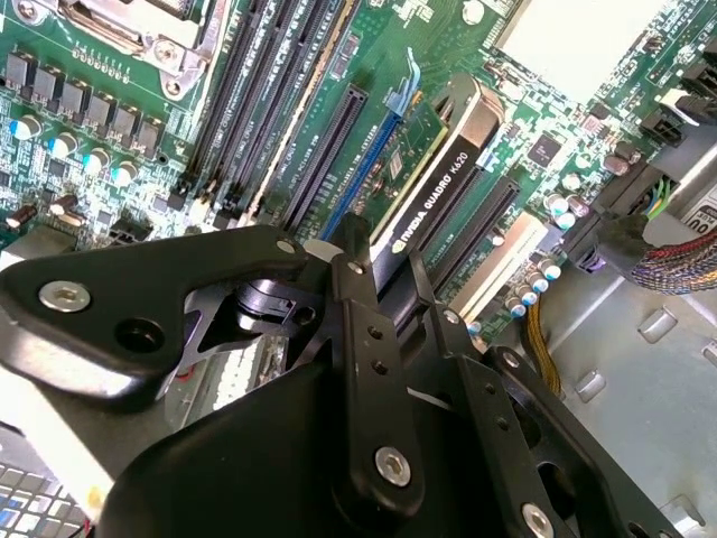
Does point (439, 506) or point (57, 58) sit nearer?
point (439, 506)

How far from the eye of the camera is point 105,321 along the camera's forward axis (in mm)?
65

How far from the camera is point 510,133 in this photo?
0.20 meters

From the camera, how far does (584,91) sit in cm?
18.1

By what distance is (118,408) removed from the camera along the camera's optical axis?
63mm

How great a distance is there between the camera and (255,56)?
175 millimetres

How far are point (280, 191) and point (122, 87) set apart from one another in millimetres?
76

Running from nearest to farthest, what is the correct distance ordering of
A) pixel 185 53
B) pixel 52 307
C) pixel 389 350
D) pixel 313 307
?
pixel 52 307, pixel 389 350, pixel 313 307, pixel 185 53

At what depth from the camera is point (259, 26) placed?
0.17m

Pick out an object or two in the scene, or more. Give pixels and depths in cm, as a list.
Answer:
- gpu (448,169): 13.0 cm

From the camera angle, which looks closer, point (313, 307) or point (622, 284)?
point (313, 307)

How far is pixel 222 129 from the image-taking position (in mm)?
189

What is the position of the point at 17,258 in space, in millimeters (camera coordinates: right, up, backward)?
(-146, 4, -188)

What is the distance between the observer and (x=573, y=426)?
100 millimetres

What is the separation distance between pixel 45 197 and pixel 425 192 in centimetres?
17.8

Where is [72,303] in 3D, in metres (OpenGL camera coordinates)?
(-0.042, -0.005, -0.065)

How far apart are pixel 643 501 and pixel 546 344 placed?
149mm

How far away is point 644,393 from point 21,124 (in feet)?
0.89
